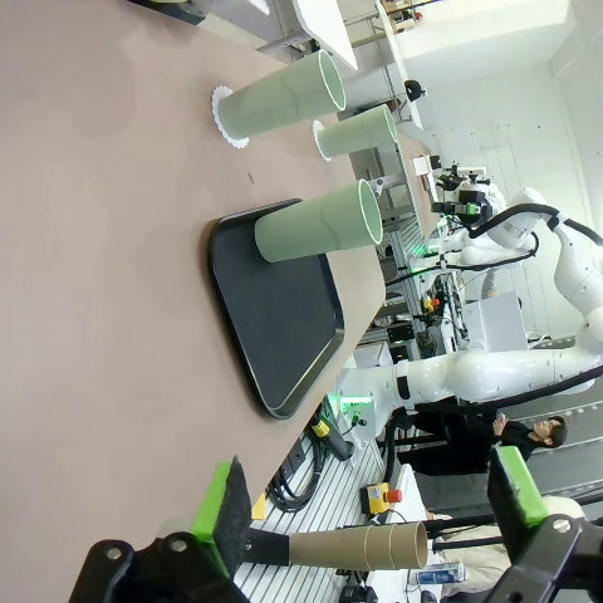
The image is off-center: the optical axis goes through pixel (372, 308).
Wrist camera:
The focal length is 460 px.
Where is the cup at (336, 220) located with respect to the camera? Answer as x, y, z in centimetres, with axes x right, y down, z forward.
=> (-4.0, -10.5, 55.3)
